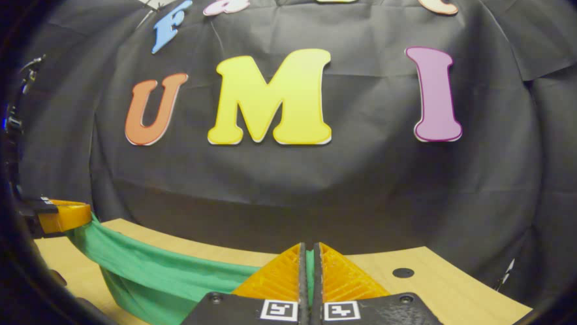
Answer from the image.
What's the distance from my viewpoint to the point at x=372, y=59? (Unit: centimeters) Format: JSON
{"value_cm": 48.6}
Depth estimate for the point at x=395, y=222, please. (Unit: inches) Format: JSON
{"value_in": 19.3}
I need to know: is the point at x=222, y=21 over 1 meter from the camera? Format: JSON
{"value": false}
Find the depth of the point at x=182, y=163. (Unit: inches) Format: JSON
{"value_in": 22.5}
